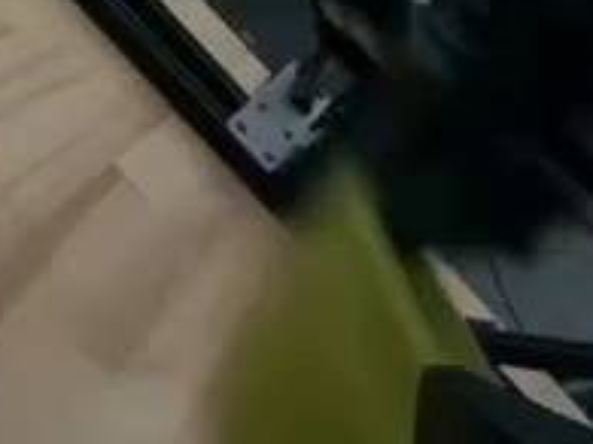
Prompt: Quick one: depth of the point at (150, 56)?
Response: Roughly 0.765 m from the viewpoint.

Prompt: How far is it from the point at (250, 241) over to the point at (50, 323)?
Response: Estimated: 0.237 m.

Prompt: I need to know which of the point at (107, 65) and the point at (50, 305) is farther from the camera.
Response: I'd go with the point at (107, 65).

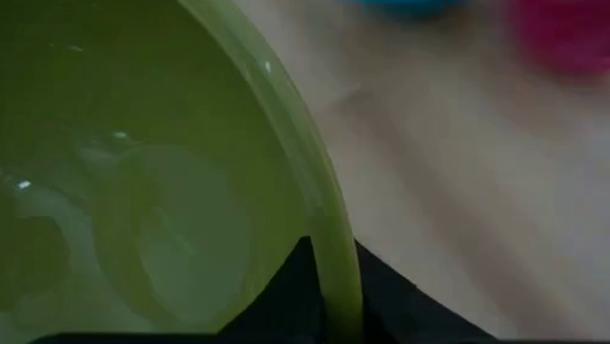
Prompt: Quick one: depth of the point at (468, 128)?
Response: Roughly 0.304 m from the viewpoint.

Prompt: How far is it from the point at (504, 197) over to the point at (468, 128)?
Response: Estimated: 0.058 m.

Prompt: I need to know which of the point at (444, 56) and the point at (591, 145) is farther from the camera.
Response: I'd go with the point at (444, 56).

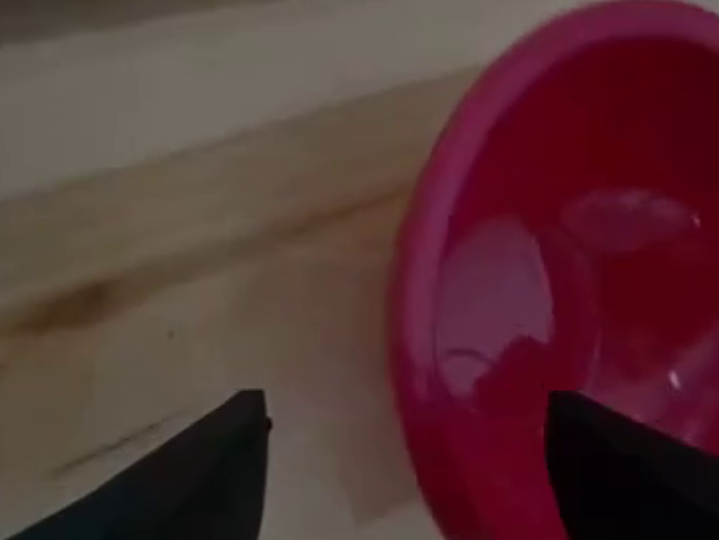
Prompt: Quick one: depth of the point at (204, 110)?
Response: Roughly 0.136 m from the viewpoint.

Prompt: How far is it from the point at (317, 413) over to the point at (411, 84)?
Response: Estimated: 0.080 m.

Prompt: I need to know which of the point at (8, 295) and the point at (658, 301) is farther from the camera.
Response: I'd go with the point at (658, 301).

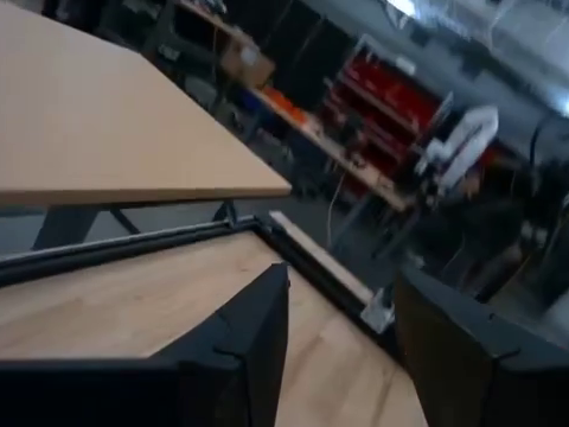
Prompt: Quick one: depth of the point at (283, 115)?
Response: Roughly 3.240 m from the viewpoint.

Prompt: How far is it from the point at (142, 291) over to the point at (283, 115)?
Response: Estimated: 2.890 m.

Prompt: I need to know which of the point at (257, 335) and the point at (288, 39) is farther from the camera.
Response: I'd go with the point at (288, 39).

